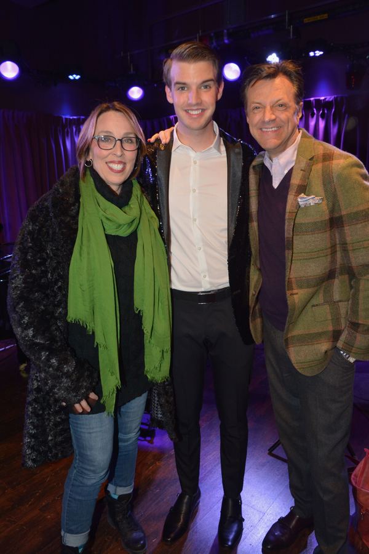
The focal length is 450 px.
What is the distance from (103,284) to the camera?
1591mm

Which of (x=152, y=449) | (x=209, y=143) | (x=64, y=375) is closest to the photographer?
(x=64, y=375)

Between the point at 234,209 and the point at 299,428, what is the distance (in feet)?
3.24

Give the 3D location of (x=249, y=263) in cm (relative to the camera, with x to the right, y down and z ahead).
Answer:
(29, -6, 196)

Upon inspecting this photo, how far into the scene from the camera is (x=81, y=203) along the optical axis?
63.8 inches

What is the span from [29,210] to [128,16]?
673 cm

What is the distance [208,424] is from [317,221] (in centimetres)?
193

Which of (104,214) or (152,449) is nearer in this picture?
(104,214)

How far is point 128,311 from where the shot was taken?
175cm

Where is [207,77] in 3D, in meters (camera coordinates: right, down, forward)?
(0.10, -0.84, 1.88)

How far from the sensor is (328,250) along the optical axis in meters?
1.64

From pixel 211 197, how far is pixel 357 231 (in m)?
0.63

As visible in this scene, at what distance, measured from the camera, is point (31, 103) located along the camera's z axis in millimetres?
6668

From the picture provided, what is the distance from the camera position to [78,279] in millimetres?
1579

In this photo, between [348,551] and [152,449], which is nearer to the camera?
[348,551]

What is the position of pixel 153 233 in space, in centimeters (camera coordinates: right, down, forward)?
(-12, -17, 177)

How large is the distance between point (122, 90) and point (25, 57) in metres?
1.42

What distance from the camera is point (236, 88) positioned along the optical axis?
670cm

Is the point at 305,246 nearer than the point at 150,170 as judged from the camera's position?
Yes

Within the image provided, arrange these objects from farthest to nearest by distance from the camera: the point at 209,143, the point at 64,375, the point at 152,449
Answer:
the point at 152,449
the point at 209,143
the point at 64,375

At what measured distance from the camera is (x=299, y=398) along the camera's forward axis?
6.21ft

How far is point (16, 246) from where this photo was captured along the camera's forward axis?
153 centimetres

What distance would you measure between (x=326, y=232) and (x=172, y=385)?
935mm
